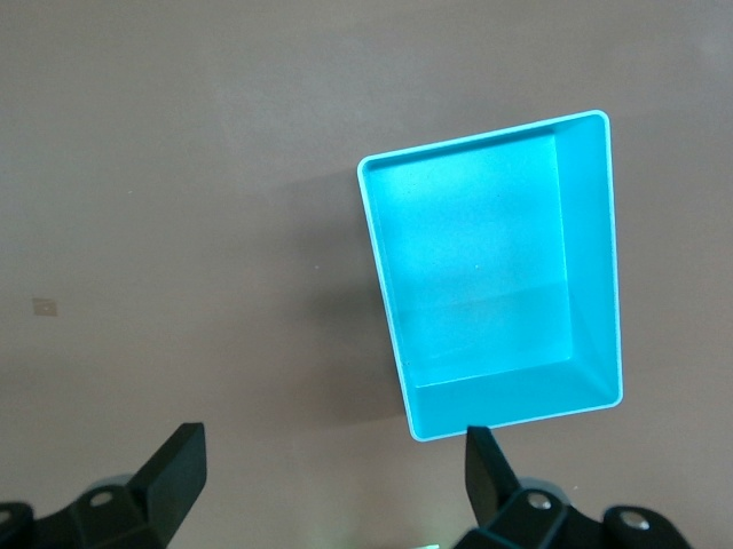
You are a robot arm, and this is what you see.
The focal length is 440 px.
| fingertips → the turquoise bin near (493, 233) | 17 inches |
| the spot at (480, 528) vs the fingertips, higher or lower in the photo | lower |
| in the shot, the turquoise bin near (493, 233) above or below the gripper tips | above |
